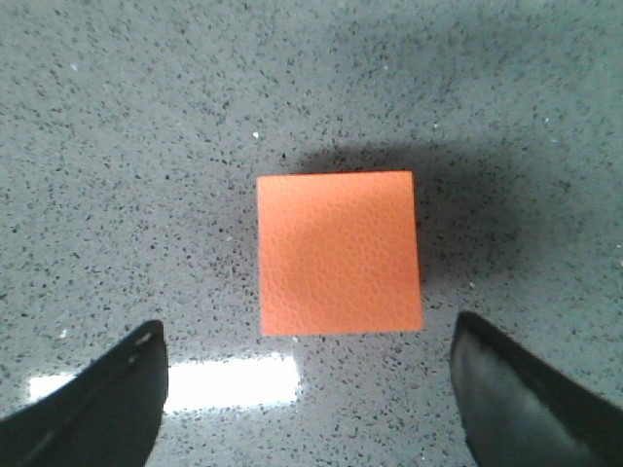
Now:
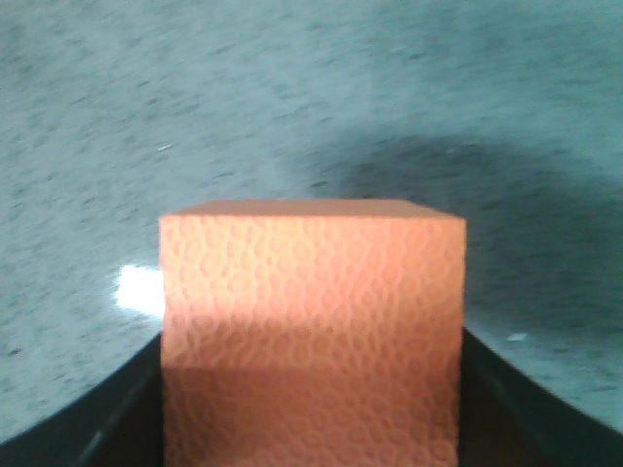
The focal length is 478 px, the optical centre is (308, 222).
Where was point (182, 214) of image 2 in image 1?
moved
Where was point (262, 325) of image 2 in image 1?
moved
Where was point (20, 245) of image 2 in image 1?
out of view
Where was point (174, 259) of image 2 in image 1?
moved
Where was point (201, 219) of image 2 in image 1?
moved
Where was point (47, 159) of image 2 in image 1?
out of view
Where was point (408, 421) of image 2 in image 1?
on the gripper
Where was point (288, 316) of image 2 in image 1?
moved
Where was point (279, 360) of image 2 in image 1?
moved
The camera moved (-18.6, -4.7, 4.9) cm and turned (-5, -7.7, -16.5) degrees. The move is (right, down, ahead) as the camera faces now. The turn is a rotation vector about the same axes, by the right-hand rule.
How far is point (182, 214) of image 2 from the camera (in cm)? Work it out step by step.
Match in image 1: it moved, so can't triangulate
Depth ≈ 9.4 cm
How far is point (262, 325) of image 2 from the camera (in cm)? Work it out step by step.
Match in image 1: it moved, so can't triangulate
Depth ≈ 9.3 cm
